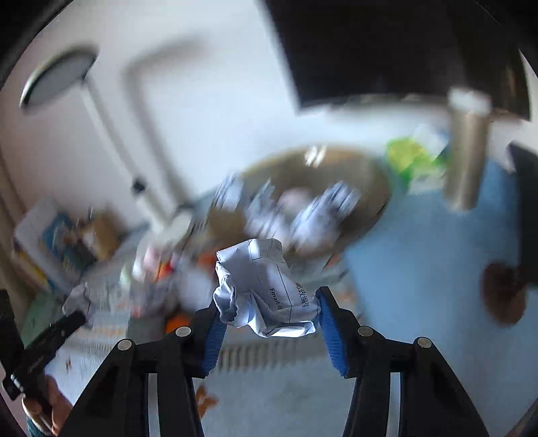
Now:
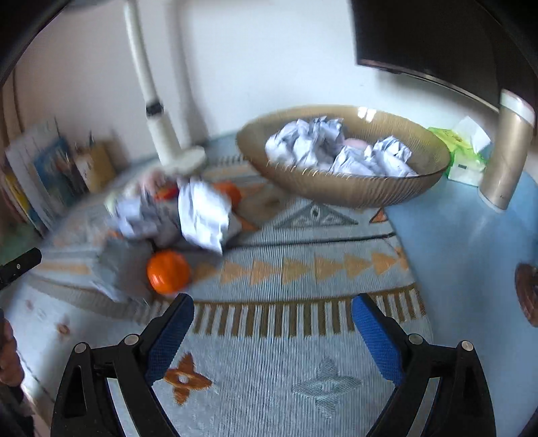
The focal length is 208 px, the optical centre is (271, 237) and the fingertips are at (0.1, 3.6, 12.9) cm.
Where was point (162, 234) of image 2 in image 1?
[169, 302]
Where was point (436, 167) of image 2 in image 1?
[383, 202]
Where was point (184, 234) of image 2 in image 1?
[185, 300]
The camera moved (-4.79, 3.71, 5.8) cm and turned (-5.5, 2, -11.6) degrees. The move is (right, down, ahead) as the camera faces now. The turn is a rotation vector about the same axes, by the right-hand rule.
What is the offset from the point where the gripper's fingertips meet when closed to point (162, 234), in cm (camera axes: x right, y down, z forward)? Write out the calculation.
In image 1: (169, 302)
Lens distortion: too large to triangulate
Depth by eye ≈ 18.6 cm
Right of the camera ≈ -10.8 cm
Down from the camera ≈ -0.3 cm
Offset = (right, down, depth) − fingertips = (-10.8, -0.3, 18.6) − (0.1, 3.6, 12.9) = (-10.9, -3.9, 5.7) cm
Between the fingers? no
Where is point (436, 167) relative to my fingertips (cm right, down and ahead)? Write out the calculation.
In image 1: (383, 202)
Lens distortion: too large to triangulate
Depth by eye ≈ 17.1 cm
Right of the camera ≈ 18.9 cm
Down from the camera ≈ -8.0 cm
Offset = (right, down, depth) − fingertips = (18.9, -8.0, 17.1) − (0.1, 3.6, 12.9) = (18.8, -11.6, 4.2) cm
Between the fingers? no
